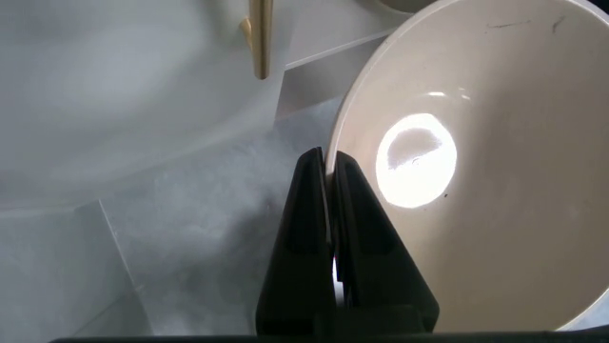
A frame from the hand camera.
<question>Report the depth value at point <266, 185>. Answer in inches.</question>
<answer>29.6 inches</answer>
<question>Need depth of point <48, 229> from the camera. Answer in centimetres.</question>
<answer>49.4 centimetres</answer>
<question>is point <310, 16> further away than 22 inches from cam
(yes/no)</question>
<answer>no</answer>
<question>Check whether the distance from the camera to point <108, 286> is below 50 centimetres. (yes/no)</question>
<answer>no</answer>
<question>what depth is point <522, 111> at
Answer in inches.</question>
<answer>5.8 inches</answer>
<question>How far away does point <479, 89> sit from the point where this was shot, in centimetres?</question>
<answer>14.6 centimetres</answer>
